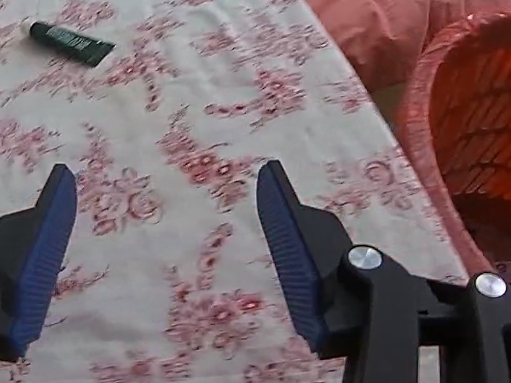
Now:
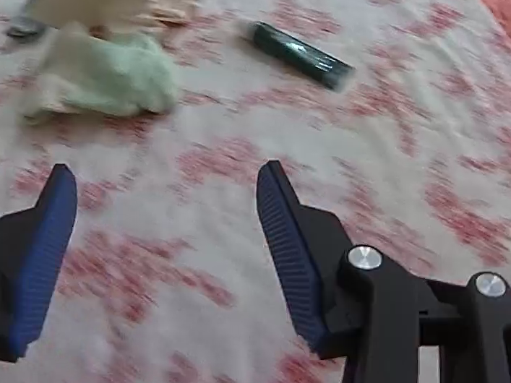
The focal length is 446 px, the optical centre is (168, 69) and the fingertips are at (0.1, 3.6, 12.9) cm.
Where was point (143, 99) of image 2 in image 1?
out of view
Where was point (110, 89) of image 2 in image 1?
out of view
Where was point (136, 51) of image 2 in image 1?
out of view
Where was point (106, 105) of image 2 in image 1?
out of view
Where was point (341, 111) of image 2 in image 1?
[96, 84]
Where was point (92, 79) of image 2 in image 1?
out of view
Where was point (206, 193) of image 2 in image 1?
out of view
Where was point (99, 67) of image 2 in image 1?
out of view
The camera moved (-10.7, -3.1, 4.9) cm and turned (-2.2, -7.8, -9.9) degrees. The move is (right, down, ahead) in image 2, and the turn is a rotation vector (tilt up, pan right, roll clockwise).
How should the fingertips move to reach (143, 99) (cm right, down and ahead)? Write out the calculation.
Match in image 1: out of view, so can't triangulate
Depth by eye: about 25.1 cm
Right of the camera = (x - centre x) * depth / focal length = (143 - 168) * 25.1 / 446 = -1.4 cm
Down from the camera = (y - centre y) * depth / focal length = (99 - 69) * 25.1 / 446 = 1.7 cm
From the fingertips = (right, down, depth) - fingertips = (-1.4, 1.7, 25.1) - (0.1, 3.6, 12.9) = (-1.5, -1.9, 12.2) cm
If I closed now, would that point be between the fingertips? no
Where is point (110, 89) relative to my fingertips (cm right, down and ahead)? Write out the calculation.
Match in image 1: out of view, so can't triangulate
Depth by eye: about 25.0 cm
Right of the camera = (x - centre x) * depth / focal length = (110 - 168) * 25.0 / 446 = -3.3 cm
Down from the camera = (y - centre y) * depth / focal length = (89 - 69) * 25.0 / 446 = 1.1 cm
From the fingertips = (right, down, depth) - fingertips = (-3.3, 1.1, 25.0) - (0.1, 3.6, 12.9) = (-3.4, -2.5, 12.1) cm
If I closed now, would that point be between the fingertips? no
